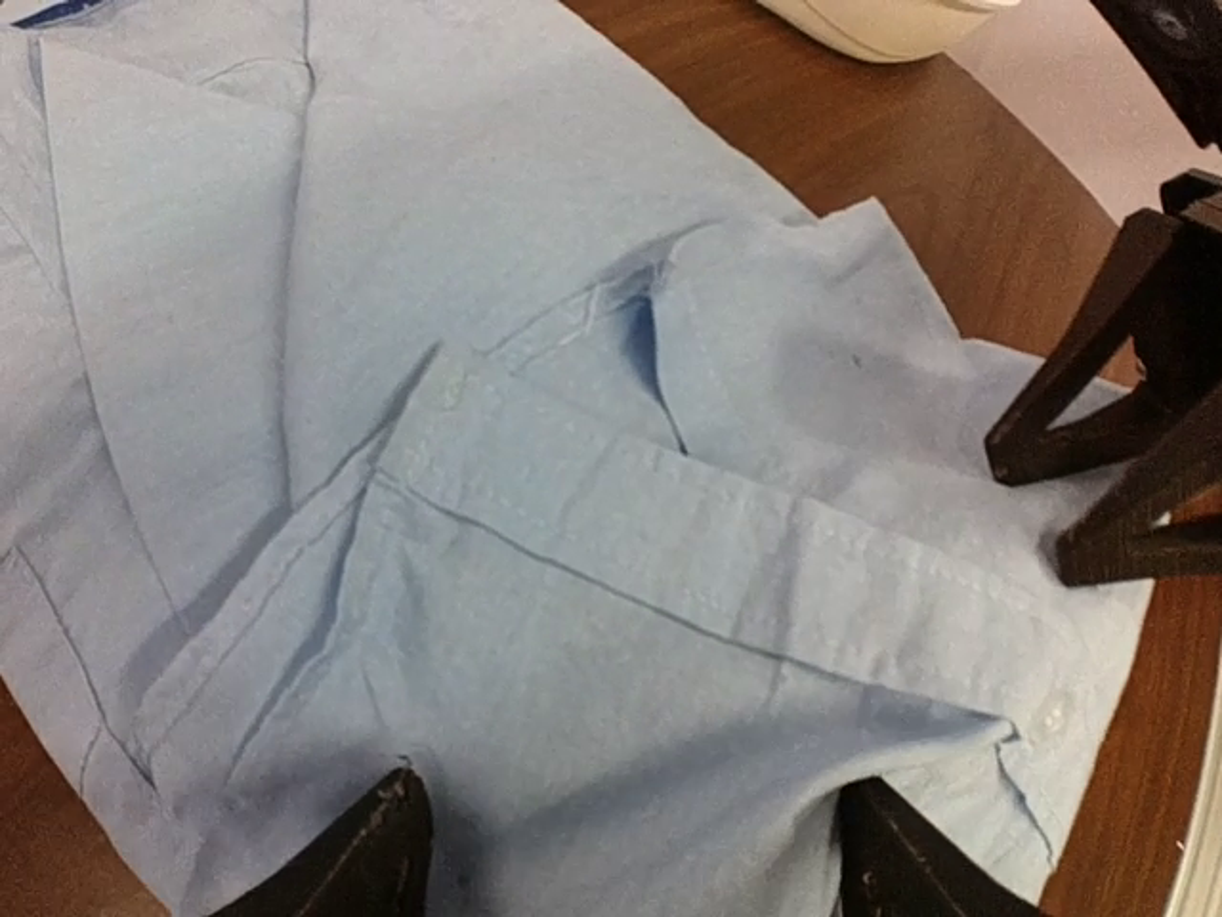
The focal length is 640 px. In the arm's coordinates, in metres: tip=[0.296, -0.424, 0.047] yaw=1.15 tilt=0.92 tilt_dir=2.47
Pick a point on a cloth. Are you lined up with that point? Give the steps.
Cloth: at (464, 430)
Where the gripper would land if lowered straight down: (633, 811)
Gap right in the picture ≈ -0.032 m
Gap up in the picture ≈ 0.066 m
Picture right, in the arm's axes = (cos(yaw), sin(yaw)) = (cos(1.15), sin(1.15)) = (0.408, 0.913)
Picture up, in the arm's axes = (-sin(yaw), cos(yaw)) = (-0.913, 0.408)
Move = gap right × picture right + gap up × picture up = -0.032 × (0.408, 0.913) + 0.066 × (-0.913, 0.408) = (-0.073, -0.002) m
Goal = tip + move = (0.296, -0.424) + (-0.073, -0.002) = (0.223, -0.426) m
Length of the move = √((-0.073)² + (-0.002)²) = 0.073 m
Lined up (within 0.02 m)? 0.073 ≥ 0.02, so no
